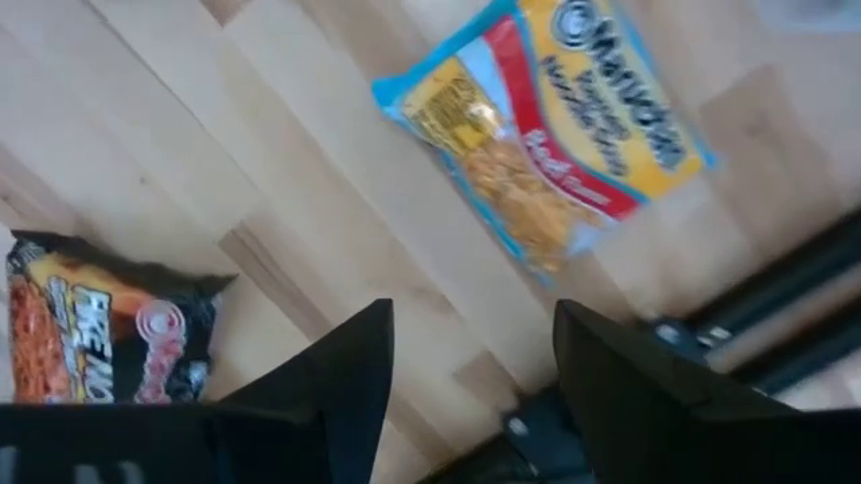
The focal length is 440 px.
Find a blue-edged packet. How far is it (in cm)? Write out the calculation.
Position in the image: (552, 128)
Edges: (456, 184), (644, 50)
Apparent size = sqrt((644 - 456)^2 + (184 - 50)^2) = 231 px
Physical size ≈ 10.9 cm
Depth = focal length * physical size / apparent size = 440 * 10.9 / 231 = 20.8 cm
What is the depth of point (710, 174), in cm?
24.3
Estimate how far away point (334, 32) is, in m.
0.22
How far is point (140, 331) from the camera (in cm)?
22.6
